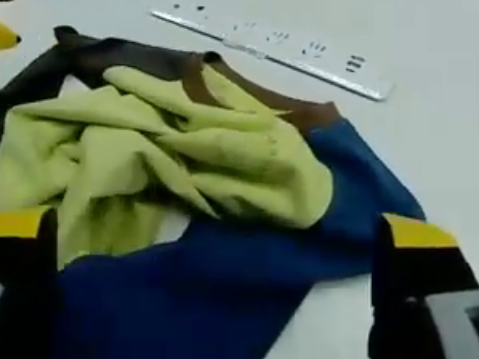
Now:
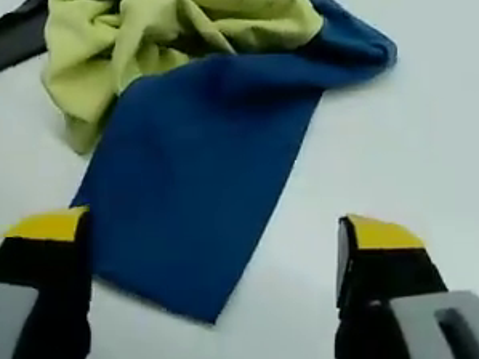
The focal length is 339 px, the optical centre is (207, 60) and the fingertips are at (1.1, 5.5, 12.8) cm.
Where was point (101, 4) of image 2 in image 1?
[62, 130]
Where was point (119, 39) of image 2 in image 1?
[72, 186]
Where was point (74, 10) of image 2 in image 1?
[27, 138]
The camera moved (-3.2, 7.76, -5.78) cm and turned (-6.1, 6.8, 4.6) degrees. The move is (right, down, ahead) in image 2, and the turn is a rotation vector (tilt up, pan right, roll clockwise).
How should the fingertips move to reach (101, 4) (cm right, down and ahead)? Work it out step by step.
Same point in image 1: (62, 130)
Lens distortion: too large to triangulate
Estimated depth ≈ 25.4 cm
Right of the camera ≈ -8.3 cm
Down from the camera ≈ -4.4 cm
From the fingertips = (right, down, depth) − fingertips = (-8.3, -4.4, 25.4) − (1.1, 5.5, 12.8) = (-9.4, -9.9, 12.6) cm
If I closed now, would that point be between the fingertips? no
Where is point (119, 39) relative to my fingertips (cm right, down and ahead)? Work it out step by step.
Same point in image 1: (72, 186)
Lens distortion: too large to triangulate
Estimated depth ≈ 21.3 cm
Right of the camera ≈ -5.7 cm
Down from the camera ≈ -1.4 cm
From the fingertips = (right, down, depth) − fingertips = (-5.7, -1.4, 21.3) − (1.1, 5.5, 12.8) = (-6.8, -6.9, 8.5) cm
If I closed now, would that point be between the fingertips? no
